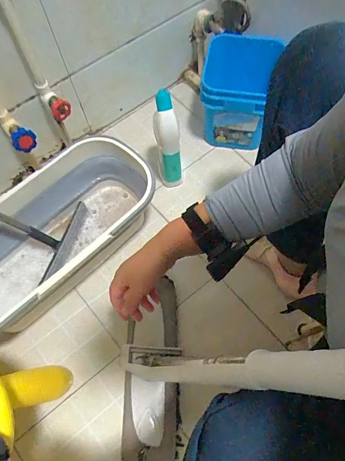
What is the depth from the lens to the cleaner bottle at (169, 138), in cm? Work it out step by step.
Edge pixels: (160, 89), (174, 186)
Real size across the view ≈ 24.9 cm
Size in the image = sqrt((174 - 160)^2 + (186 - 89)^2) = 98 px
Focal length ≈ 310 px
Distance from the camera = focal length * real size / size in the image = 310 * 24.9 / 98 = 78.8 cm
